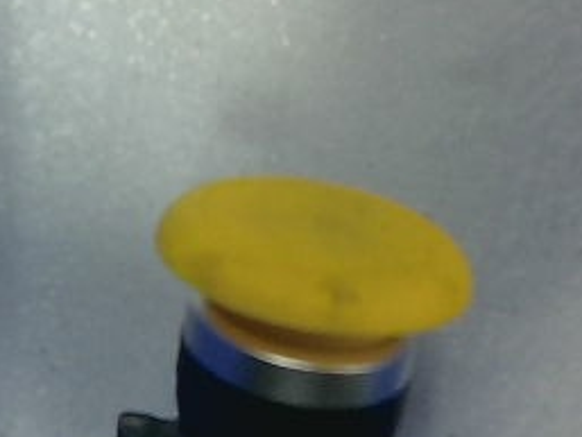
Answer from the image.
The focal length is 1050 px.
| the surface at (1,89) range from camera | 15.8 cm |
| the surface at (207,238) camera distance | 14.6 cm |
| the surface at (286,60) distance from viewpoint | 16.1 cm |
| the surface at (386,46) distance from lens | 16.3 cm |
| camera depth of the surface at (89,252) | 16.7 cm |
